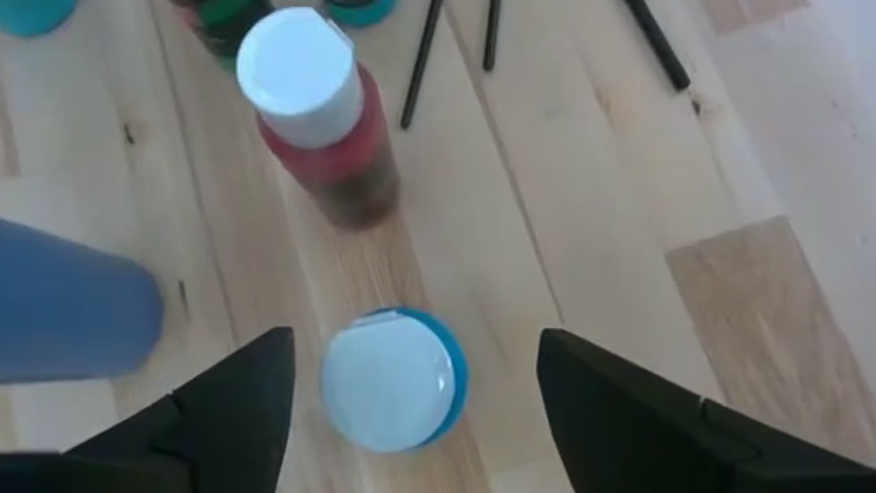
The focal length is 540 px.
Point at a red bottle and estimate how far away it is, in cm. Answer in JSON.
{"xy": [320, 112], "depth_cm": 12.1}
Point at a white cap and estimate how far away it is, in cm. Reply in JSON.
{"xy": [392, 377], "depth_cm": 10.4}
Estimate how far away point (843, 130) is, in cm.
19.6
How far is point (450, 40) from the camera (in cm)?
22.1
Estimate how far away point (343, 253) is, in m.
0.211
